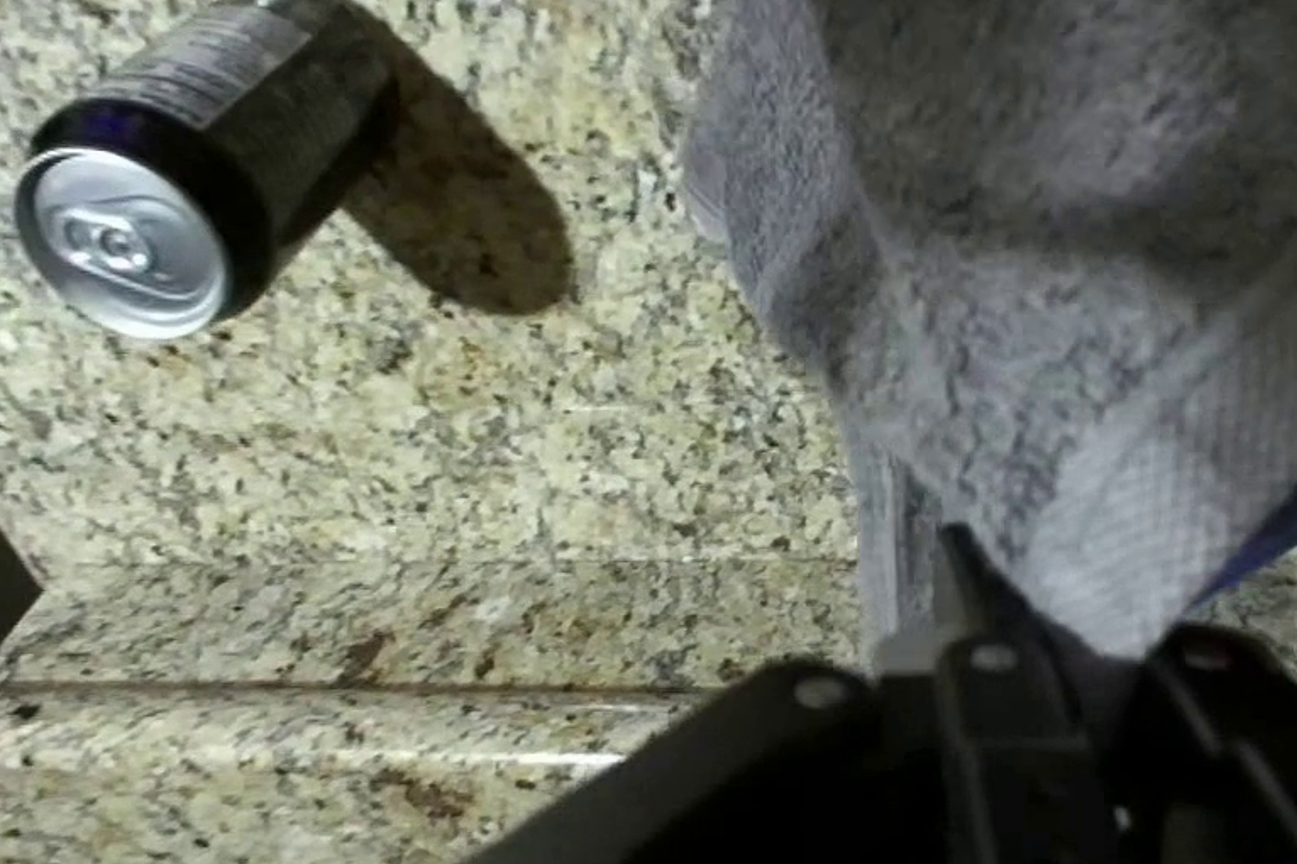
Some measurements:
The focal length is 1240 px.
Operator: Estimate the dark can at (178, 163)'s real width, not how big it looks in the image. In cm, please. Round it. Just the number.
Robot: 7
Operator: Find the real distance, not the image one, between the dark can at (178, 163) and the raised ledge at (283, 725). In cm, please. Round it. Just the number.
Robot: 24
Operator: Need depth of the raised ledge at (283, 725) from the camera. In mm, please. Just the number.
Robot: 475
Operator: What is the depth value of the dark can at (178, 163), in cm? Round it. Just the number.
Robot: 31
